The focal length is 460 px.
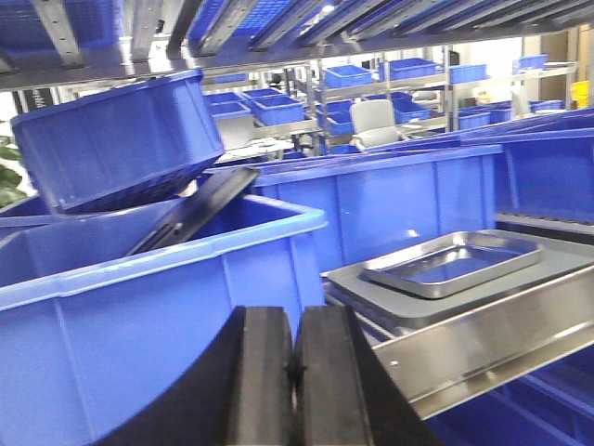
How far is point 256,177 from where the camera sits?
68.6 cm

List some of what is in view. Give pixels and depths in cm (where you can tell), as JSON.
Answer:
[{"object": "blue bin", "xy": [158, 307], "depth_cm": 39.2}, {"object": "silver trays", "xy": [451, 262], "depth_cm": 73.8}, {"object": "steel shelf band", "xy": [483, 338]}]

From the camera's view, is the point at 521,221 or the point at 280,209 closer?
the point at 280,209

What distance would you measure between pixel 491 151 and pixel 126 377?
0.710 m

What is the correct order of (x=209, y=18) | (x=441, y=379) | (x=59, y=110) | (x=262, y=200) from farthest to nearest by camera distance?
(x=209, y=18)
(x=59, y=110)
(x=262, y=200)
(x=441, y=379)

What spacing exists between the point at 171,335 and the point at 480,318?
1.055 ft

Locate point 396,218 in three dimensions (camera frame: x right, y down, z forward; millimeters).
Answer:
(193, 29, 795)

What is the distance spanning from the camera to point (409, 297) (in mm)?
603

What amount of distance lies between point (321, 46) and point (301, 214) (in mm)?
1019

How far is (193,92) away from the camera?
0.891m

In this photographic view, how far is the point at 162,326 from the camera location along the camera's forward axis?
15.59 inches

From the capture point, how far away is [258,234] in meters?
0.416

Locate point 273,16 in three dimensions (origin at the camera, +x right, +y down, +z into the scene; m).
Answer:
(-0.029, -0.447, 1.107)

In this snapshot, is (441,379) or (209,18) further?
(209,18)

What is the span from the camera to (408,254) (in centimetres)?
76.6

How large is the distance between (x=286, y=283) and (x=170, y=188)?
1.911ft

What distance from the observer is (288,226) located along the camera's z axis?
16.86 inches

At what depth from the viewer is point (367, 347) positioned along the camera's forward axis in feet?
0.309
